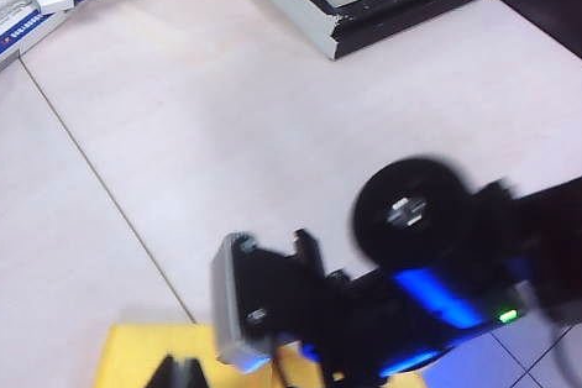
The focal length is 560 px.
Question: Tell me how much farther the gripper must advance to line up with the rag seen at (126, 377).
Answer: ~0.213 metres.

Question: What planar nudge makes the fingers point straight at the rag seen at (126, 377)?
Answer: Left 0.073 metres / down 0.273 metres.

